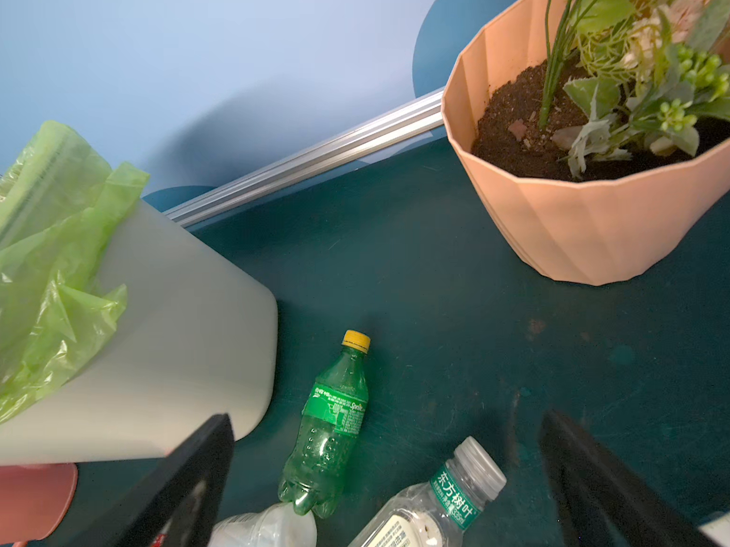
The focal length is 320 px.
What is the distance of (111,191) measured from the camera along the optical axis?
0.905 ft

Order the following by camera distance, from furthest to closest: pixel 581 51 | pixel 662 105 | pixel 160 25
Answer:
pixel 160 25 → pixel 581 51 → pixel 662 105

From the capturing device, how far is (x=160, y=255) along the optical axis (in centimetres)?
31.5

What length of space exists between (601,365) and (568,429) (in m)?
0.250

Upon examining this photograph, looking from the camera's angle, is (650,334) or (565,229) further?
(650,334)

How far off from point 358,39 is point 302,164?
6.94 inches

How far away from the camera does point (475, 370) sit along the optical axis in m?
0.325

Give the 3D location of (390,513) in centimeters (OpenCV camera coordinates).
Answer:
(2.1, 17.5, 26.3)

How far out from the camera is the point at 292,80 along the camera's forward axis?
1.359ft

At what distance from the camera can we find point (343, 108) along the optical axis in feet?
1.455

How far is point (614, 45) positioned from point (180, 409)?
1.451 ft

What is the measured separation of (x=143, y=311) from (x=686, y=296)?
466 millimetres

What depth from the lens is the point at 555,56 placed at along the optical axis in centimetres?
21.5

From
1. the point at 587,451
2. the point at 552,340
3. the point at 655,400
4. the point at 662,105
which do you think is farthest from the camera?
the point at 552,340

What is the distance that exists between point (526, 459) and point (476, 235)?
0.218 m

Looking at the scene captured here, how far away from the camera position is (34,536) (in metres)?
0.540

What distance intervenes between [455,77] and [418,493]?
31.8 centimetres

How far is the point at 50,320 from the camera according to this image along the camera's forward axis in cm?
21.9

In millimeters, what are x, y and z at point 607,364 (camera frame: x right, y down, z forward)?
(210, 73, 273)

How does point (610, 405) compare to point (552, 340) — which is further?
point (552, 340)

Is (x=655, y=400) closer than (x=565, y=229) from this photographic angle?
No

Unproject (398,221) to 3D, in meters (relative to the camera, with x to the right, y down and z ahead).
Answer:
(0.049, -0.072, 0.450)

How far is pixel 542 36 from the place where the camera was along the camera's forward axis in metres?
0.256
